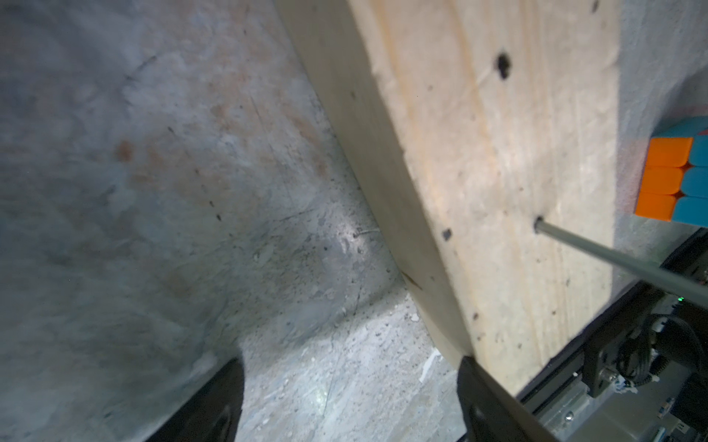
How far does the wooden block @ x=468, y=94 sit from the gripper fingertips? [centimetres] 9.2
